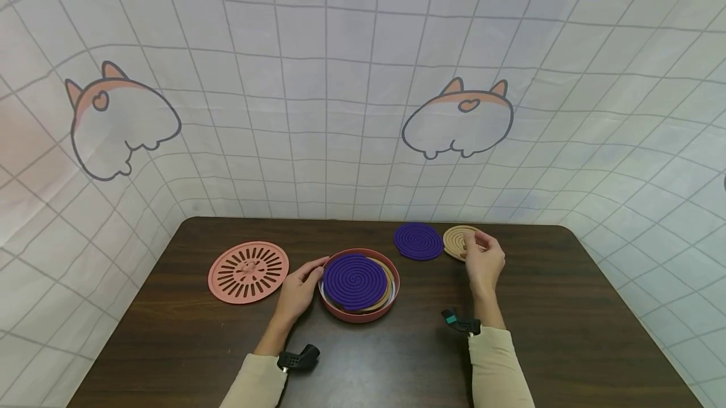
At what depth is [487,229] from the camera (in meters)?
0.78

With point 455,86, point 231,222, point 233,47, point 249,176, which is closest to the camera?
point 233,47

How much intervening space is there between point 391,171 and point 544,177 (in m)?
0.35

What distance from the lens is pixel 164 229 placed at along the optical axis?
2.035ft

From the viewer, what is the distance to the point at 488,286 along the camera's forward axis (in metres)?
0.49

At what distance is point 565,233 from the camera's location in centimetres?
75.8

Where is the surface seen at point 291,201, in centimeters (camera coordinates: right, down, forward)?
(-17.6, -0.8, 68.6)

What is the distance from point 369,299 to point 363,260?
0.09 meters

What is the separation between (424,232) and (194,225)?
57.0 centimetres

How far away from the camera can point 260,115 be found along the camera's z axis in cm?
50.6

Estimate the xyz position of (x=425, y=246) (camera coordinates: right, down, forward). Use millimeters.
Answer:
(148, 112, 675)

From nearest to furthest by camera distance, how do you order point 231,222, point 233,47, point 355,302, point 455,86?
1. point 233,47
2. point 455,86
3. point 355,302
4. point 231,222

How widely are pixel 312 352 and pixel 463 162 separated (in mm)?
491

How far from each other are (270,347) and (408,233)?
40.1cm

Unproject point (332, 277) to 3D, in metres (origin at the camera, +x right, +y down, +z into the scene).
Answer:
(-0.060, 0.156, 0.543)

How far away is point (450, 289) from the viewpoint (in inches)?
24.16

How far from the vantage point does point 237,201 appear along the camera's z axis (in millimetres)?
692

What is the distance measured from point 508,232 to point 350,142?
51.8 centimetres

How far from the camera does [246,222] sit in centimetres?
72.6

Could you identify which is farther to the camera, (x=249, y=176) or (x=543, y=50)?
(x=249, y=176)

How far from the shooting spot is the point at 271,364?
426mm

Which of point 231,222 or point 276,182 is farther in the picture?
point 231,222

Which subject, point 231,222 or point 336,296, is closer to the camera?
point 336,296
